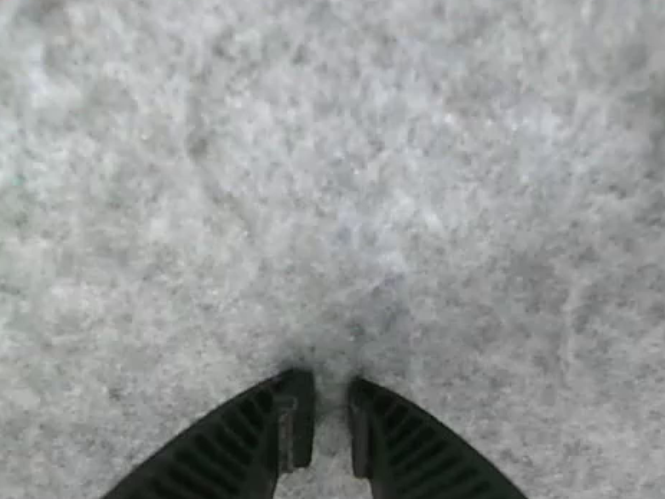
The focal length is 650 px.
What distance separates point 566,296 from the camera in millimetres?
108

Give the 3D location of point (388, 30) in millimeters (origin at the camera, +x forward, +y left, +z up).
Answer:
(93, -8, 31)

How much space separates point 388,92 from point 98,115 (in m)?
0.043

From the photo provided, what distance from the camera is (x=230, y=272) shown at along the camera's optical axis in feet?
0.355

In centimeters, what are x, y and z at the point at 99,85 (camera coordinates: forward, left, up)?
(9.8, 3.4, 2.4)

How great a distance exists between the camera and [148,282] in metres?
0.109

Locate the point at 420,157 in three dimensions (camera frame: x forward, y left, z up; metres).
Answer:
(0.100, -0.014, 0.014)

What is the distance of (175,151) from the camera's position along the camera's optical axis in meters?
0.101

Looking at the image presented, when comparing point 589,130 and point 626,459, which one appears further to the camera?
point 626,459

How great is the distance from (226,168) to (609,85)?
0.059 metres

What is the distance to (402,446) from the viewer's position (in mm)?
100

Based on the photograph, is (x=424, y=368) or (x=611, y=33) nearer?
(x=611, y=33)

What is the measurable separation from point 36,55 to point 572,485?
0.387ft

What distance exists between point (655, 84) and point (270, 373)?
7.7cm

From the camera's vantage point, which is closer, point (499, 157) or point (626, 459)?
point (499, 157)

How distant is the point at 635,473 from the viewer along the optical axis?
121mm

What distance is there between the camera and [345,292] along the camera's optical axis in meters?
0.109

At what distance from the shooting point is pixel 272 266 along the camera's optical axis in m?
0.108

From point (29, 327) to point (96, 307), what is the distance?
1.3 centimetres

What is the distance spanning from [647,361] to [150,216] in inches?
3.48

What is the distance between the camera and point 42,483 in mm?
125
